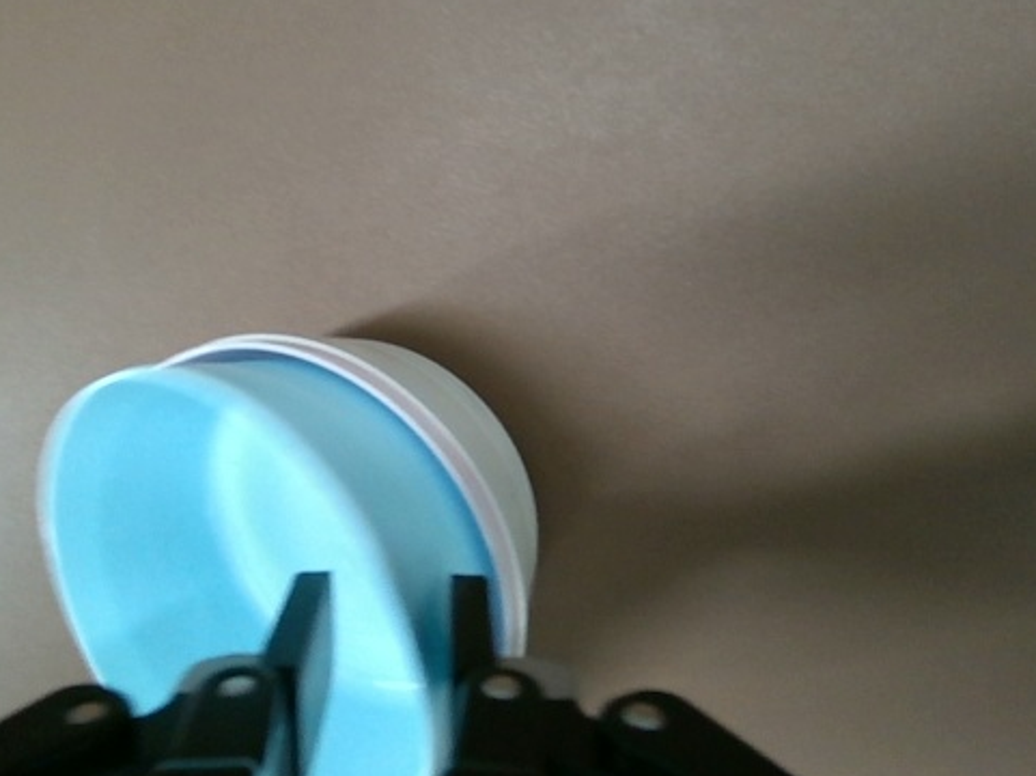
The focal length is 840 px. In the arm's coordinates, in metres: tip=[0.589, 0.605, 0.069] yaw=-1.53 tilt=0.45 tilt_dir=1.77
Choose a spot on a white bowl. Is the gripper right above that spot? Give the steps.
White bowl: pixel (496, 449)
Where the gripper would land: (510, 503)
Error right in the image ~ 0.003 m
Error up in the image ~ 0.022 m
Image right, in the arm's axes = (cos(yaw), sin(yaw)) = (cos(-1.53), sin(-1.53)) = (0.041, -0.999)
Image up, in the arm's axes = (-sin(yaw), cos(yaw)) = (0.999, 0.041)
Move = error right * image right + error up * image up = 0.003 * (0.041, -0.999) + 0.022 * (0.999, 0.041) = (0.022, -0.002) m
Target = tip + move = (0.589, 0.605) + (0.022, -0.002) = (0.611, 0.603) m
Length of the move = sqrt(0.022**2 + (-0.002)**2) = 0.022 m
Lined up (within 0.02 m)? 0.022 >= 0.02, so no
